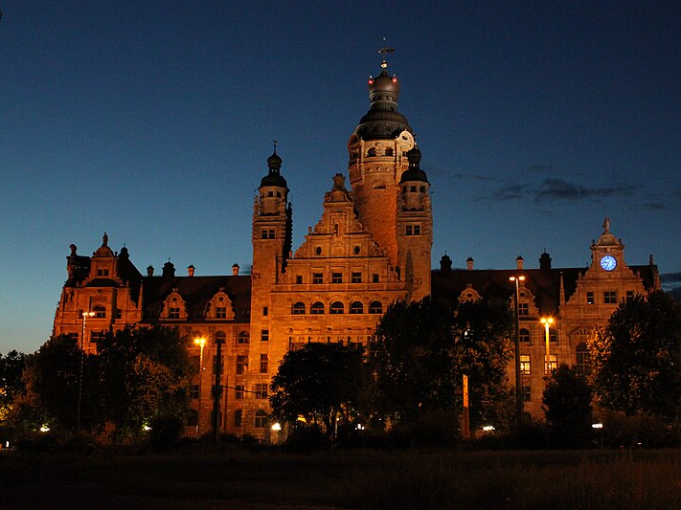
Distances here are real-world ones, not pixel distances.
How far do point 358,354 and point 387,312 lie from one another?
569 cm

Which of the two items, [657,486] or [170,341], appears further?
[170,341]

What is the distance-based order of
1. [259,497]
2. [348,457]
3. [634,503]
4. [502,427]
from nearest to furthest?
[634,503]
[259,497]
[348,457]
[502,427]

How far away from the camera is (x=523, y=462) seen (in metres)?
35.1

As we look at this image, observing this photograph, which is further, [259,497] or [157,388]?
[157,388]

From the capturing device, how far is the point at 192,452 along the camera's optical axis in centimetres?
4871

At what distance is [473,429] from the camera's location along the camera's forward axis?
228ft

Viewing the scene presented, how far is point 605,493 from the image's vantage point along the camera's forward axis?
67.0ft

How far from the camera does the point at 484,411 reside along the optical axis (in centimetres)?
7120

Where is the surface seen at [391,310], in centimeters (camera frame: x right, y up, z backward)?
(414, -454, -7558)

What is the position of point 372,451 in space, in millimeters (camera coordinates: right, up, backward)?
(1570, -9748, -45985)

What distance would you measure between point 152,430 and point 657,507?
38331 millimetres

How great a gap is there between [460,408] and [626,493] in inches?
2033

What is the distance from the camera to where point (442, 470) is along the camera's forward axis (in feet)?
78.5

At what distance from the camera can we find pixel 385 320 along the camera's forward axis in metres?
75.2

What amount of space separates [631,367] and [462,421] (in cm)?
1584

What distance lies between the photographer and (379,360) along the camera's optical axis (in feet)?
243

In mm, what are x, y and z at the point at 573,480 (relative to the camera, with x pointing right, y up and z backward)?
(5423, -5268, -21536)

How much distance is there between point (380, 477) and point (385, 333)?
5045cm

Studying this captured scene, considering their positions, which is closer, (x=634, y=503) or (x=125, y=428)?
(x=634, y=503)

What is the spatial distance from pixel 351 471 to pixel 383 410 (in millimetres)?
38640

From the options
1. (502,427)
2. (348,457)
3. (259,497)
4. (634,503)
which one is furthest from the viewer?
(502,427)

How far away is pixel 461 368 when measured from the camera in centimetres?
7078
